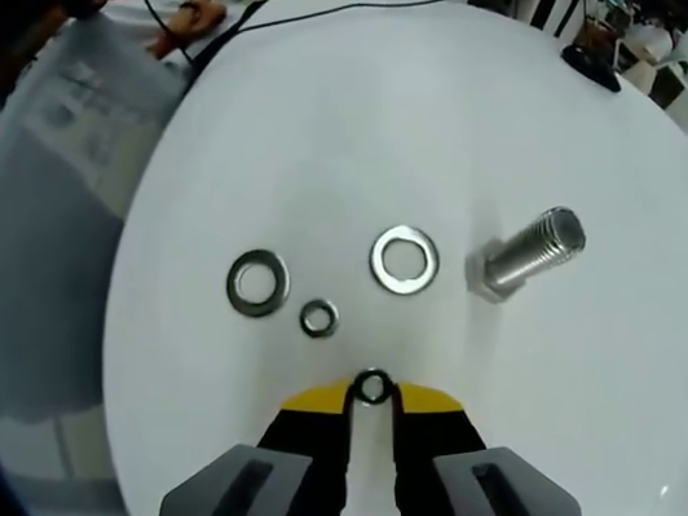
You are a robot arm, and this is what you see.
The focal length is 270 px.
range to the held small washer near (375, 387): 120 millimetres.
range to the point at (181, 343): 132 millimetres.
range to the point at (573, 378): 108 millimetres.
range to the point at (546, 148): 152 millimetres.
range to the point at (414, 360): 122 millimetres.
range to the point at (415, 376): 119 millimetres.
